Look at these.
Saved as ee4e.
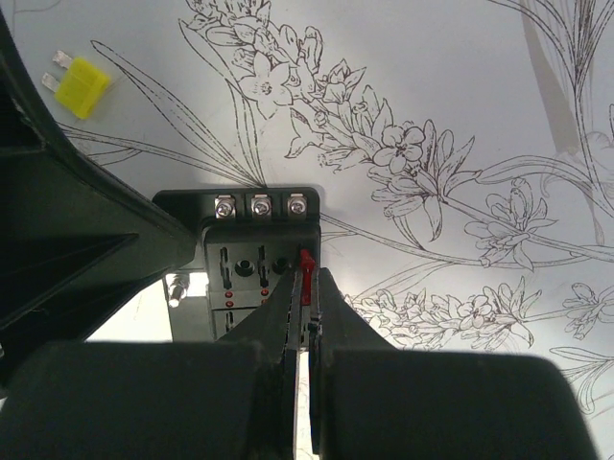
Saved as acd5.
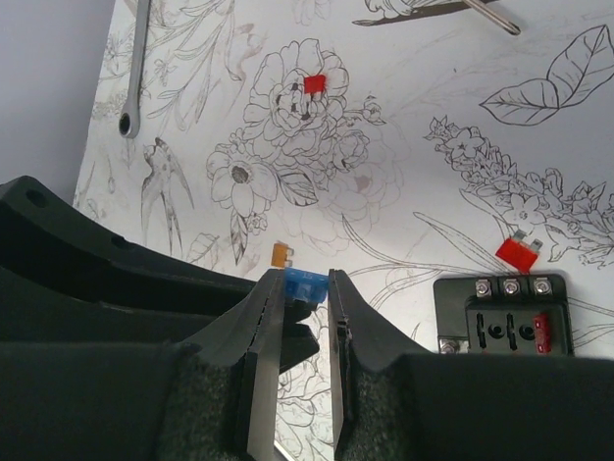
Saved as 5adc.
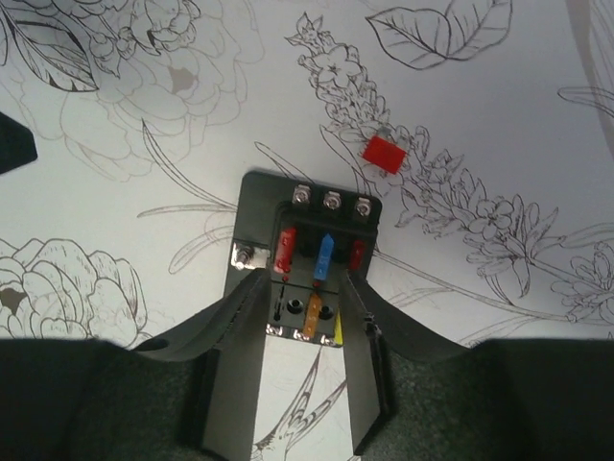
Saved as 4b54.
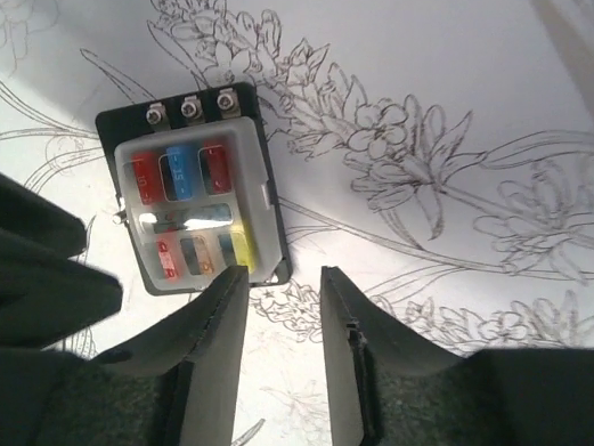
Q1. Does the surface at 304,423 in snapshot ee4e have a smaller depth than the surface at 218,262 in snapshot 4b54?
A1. Nope

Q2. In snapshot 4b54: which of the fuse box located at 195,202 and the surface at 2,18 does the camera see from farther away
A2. The surface at 2,18

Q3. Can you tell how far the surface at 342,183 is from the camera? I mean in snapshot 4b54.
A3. About 7.1 inches

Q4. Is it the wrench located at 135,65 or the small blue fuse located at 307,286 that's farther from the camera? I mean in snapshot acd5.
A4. The wrench

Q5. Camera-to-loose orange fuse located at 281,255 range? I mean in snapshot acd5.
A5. About 12.7 inches

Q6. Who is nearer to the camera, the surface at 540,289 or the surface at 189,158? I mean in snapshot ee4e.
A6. The surface at 189,158

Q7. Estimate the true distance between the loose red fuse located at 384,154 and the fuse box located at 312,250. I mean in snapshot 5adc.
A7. About 2.3 inches

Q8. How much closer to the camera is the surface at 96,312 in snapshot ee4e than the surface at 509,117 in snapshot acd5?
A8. 4.0 inches

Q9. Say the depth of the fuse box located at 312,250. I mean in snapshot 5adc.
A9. About 7.1 inches

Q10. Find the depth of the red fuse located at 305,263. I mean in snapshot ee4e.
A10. About 5.7 inches

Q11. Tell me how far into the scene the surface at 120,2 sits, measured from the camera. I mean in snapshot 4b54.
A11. About 6.8 inches

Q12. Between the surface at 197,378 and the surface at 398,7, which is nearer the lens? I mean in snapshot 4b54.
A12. The surface at 197,378

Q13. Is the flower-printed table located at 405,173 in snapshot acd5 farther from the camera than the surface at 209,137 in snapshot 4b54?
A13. Yep

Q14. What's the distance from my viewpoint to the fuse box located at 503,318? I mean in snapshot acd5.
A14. About 7.9 inches

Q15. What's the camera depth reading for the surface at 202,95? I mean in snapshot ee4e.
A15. About 5.8 inches

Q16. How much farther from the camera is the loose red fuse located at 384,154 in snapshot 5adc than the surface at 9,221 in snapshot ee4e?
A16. 3.9 inches

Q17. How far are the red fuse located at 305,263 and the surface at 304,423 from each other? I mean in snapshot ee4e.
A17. About 4.9 inches

